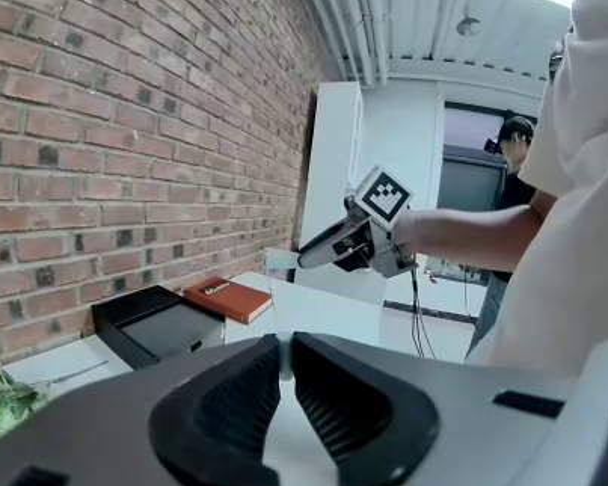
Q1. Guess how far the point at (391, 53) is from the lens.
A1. ~6.7 feet.

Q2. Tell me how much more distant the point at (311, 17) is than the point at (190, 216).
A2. ~1.5 feet.

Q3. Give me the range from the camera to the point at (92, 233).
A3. ~1.2 feet.

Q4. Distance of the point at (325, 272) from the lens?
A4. ~4.8 feet.

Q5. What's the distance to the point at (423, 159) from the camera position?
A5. ~7.6 feet.

